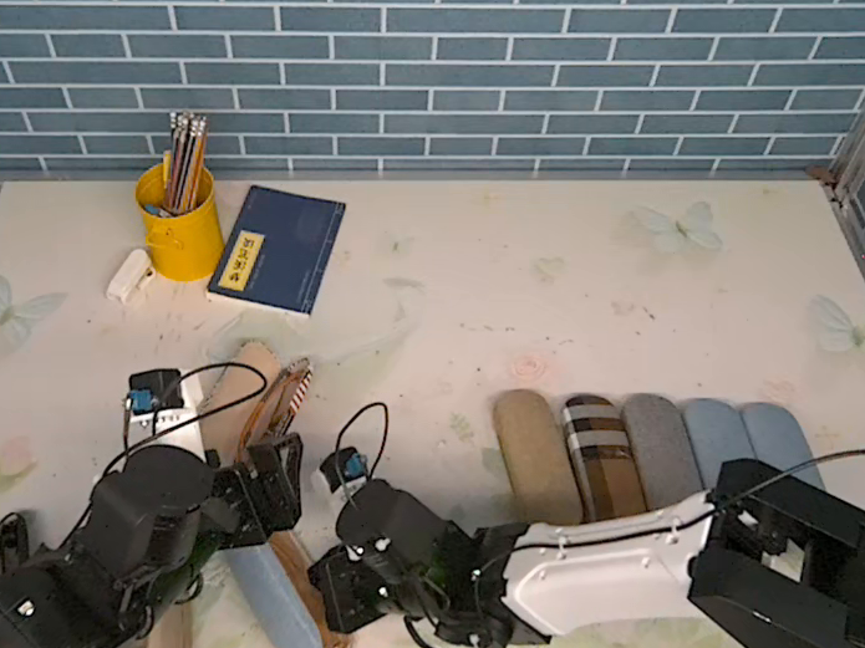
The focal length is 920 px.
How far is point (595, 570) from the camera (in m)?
0.58
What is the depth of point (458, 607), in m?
0.67
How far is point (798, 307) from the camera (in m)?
1.10
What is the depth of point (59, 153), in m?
1.24
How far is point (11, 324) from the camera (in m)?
1.08
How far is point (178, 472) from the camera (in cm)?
58.2
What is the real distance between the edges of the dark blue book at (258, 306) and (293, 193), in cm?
17.3
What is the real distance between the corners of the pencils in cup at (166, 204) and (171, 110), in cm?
10.9
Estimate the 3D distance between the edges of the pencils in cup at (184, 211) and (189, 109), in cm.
11.9
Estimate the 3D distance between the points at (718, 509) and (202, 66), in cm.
82.2
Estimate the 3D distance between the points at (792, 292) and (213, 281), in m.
0.71
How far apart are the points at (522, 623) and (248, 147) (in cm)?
77.1
